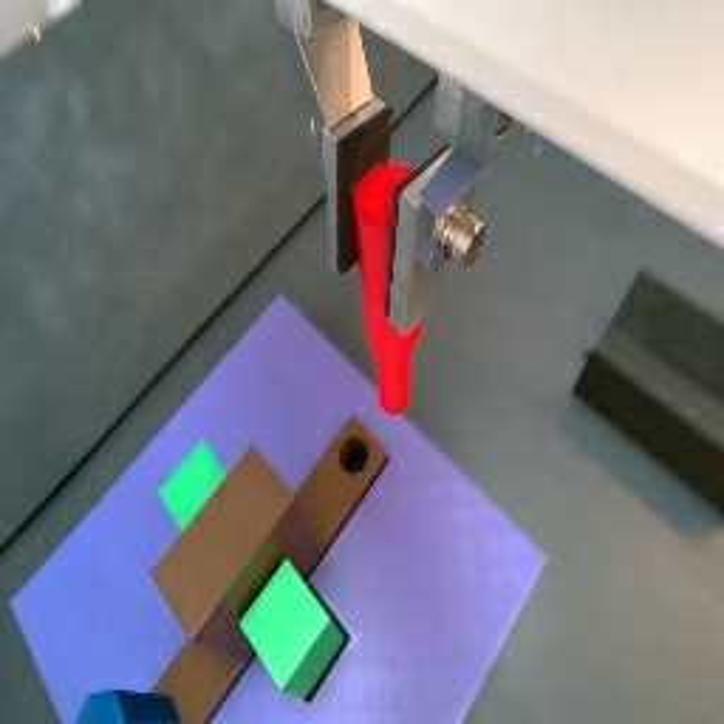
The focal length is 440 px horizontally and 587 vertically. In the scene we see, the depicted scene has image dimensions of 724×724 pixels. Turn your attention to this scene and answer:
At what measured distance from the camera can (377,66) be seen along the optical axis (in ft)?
1.554

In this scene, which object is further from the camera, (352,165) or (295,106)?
(295,106)

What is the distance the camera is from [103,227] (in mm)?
360

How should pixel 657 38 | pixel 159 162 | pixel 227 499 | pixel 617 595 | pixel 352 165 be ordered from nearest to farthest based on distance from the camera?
pixel 657 38 < pixel 352 165 < pixel 227 499 < pixel 617 595 < pixel 159 162

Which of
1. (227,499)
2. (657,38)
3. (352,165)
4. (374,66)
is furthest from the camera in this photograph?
(374,66)

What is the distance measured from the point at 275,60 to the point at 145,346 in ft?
0.770

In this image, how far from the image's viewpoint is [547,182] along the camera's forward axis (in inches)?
17.34

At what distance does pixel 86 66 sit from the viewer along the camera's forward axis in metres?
0.348

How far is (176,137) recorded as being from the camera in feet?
1.255

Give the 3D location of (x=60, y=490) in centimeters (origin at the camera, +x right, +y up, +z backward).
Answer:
(-23.9, -7.7, -35.8)

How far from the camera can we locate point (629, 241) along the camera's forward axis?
40.2 cm

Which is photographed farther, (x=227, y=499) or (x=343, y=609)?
(x=343, y=609)

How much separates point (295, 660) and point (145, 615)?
11.9 centimetres

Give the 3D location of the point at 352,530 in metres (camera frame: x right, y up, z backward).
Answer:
(-0.001, -0.075, -0.269)

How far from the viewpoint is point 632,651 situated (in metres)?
0.275

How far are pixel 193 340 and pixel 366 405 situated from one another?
19.0 centimetres

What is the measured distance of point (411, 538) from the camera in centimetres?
26.4

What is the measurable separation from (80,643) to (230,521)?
14.1cm

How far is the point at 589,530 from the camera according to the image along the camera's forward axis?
0.307 m

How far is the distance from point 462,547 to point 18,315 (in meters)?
0.347

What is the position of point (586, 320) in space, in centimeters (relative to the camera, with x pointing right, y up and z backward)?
(19.8, 2.8, -37.4)

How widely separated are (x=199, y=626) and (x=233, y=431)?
0.441ft

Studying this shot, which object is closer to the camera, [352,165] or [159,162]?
[352,165]
